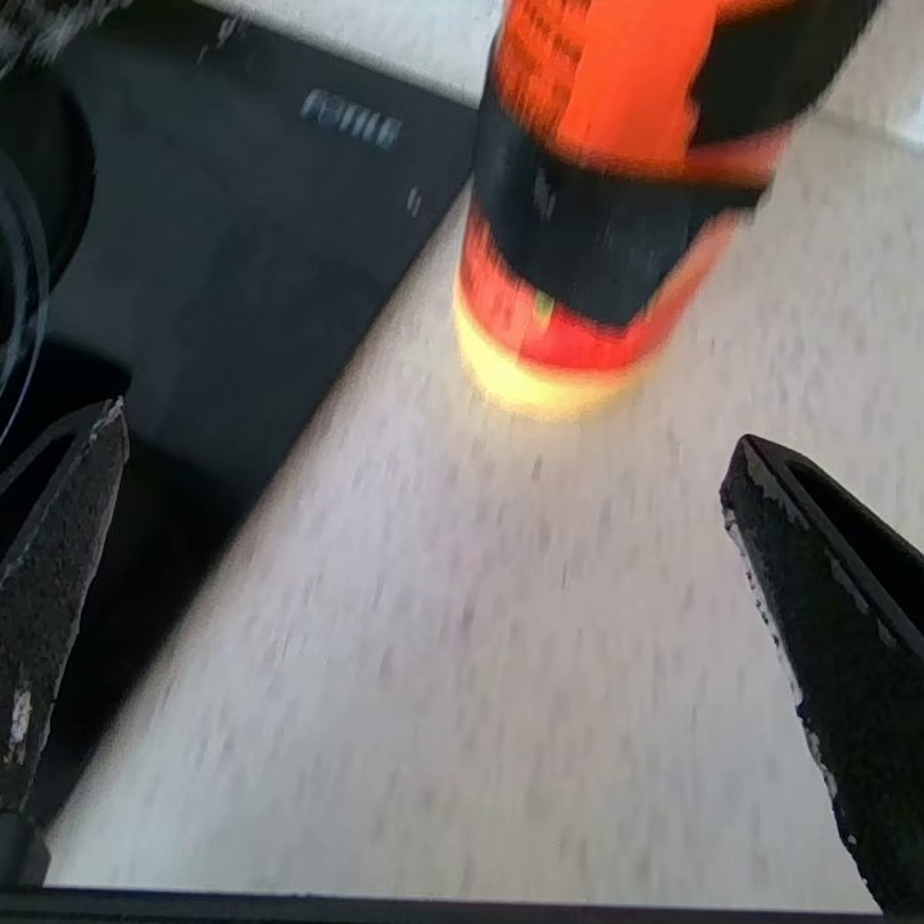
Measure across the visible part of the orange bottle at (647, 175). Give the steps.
Actual size ≈ 5.4 cm
Endpoints: (489, 80), (735, 229)
Apparent size = sqrt((735 - 489)^2 + (229 - 80)^2) = 288 px
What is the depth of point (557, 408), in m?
0.200
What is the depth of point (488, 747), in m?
0.169
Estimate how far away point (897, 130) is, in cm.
23.7
